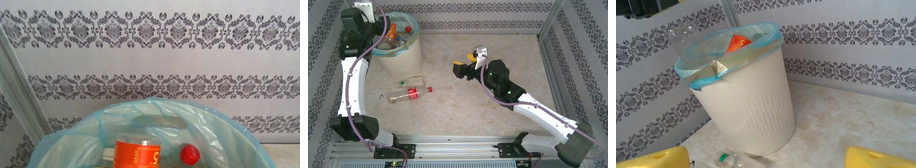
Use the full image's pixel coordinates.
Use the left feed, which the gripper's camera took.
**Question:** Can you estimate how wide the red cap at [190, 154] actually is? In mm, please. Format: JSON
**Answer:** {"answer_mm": 30}

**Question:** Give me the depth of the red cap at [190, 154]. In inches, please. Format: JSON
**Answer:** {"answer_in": 12.9}

